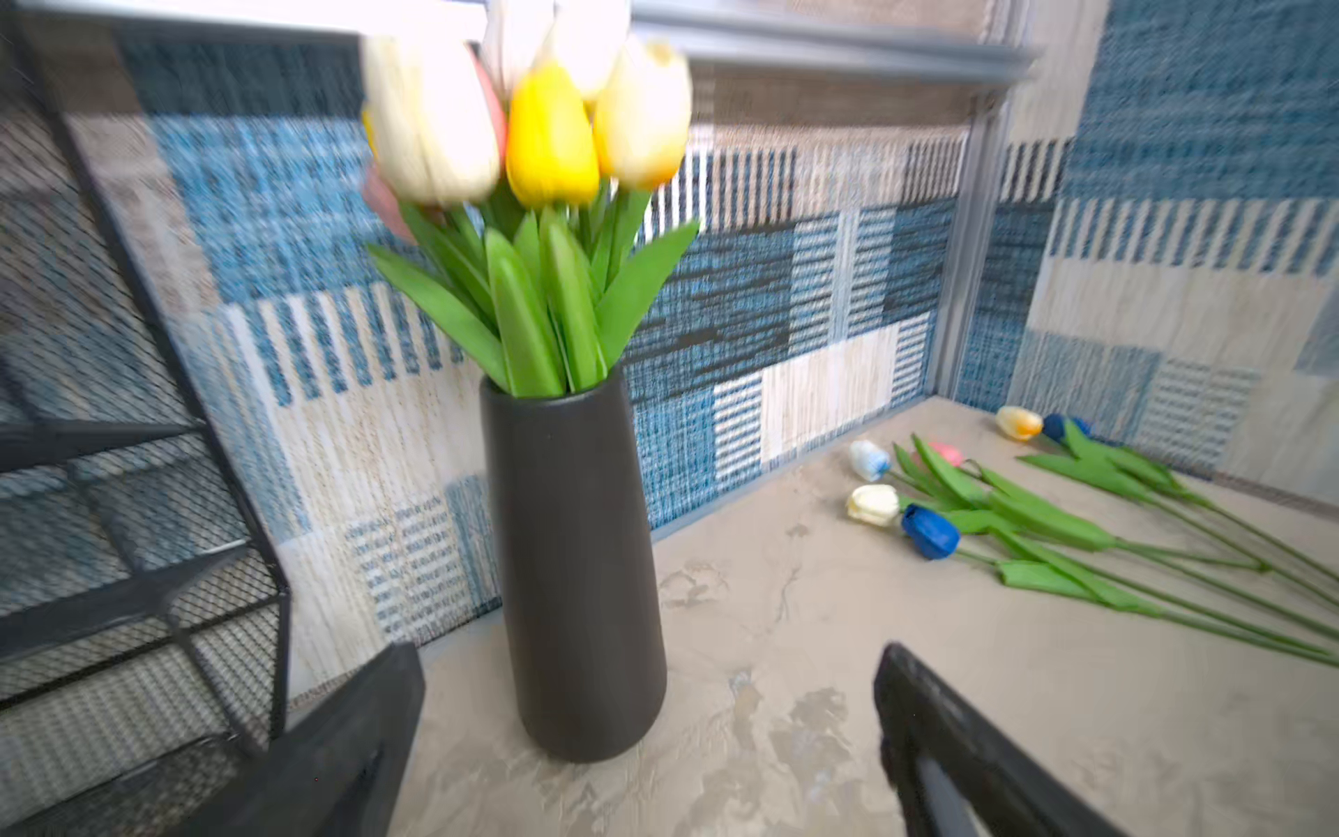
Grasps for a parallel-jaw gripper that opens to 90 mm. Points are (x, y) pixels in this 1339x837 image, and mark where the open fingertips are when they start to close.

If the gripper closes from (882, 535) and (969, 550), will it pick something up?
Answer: Yes

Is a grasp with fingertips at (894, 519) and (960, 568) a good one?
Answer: No

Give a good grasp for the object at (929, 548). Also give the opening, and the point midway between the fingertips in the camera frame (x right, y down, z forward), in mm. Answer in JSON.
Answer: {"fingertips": [[869, 531], [988, 568]], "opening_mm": 89, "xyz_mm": [240, 115, 398]}

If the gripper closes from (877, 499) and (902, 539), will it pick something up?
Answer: No

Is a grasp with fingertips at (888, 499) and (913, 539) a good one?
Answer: No

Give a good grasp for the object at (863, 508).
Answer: [[855, 536], [902, 509]]

